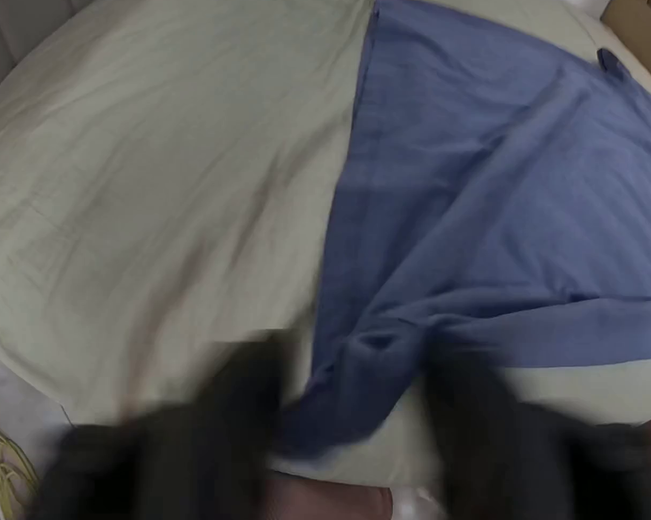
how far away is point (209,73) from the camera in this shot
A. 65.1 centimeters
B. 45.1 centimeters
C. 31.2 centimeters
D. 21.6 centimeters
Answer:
D. 21.6 centimeters
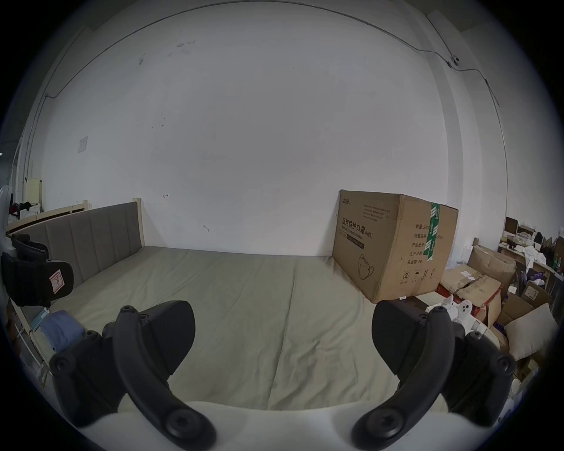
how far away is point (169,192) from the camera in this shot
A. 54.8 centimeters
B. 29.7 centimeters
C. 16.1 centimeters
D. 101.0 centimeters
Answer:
D. 101.0 centimeters
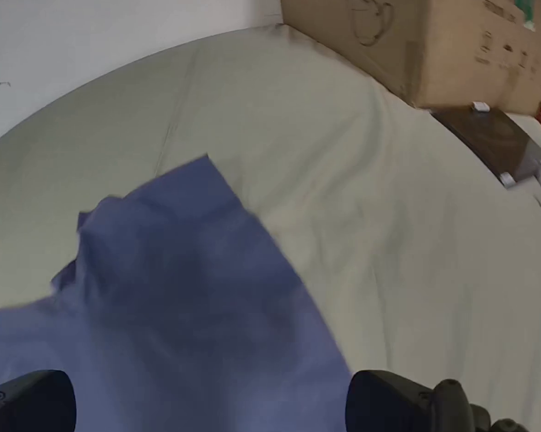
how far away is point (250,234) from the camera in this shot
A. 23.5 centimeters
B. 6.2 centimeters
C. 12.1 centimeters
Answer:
A. 23.5 centimeters
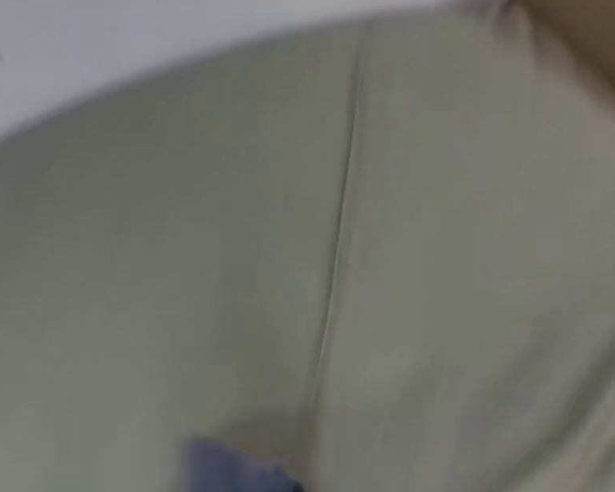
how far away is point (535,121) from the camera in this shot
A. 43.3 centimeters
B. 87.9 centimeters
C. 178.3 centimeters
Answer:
A. 43.3 centimeters
